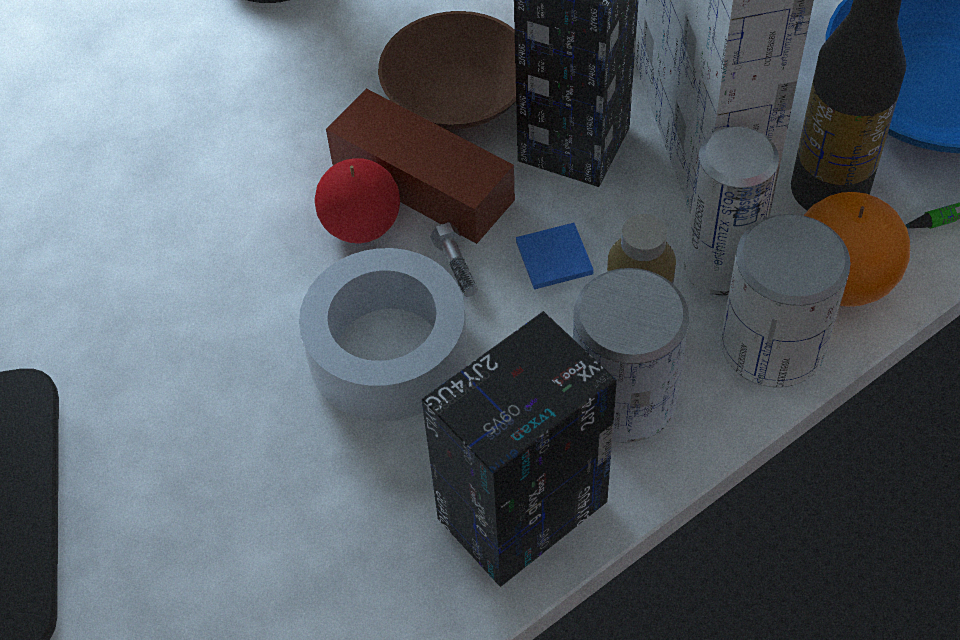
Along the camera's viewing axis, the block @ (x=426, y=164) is 43 in out.
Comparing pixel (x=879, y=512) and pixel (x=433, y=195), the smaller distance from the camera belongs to pixel (x=433, y=195).
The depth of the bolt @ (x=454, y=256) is 43 in.
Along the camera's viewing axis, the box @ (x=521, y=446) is 33 in out.
